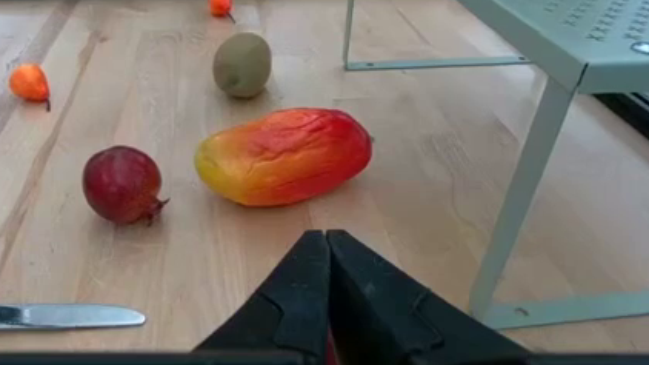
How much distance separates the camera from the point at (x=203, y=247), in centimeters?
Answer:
30.7 cm
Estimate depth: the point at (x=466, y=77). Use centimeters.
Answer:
52.3 cm
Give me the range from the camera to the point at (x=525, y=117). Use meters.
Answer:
0.463 m
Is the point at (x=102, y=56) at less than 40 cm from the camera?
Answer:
no
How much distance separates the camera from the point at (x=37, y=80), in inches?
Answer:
16.4 in
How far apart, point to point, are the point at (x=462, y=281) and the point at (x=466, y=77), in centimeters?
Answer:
28.2 cm
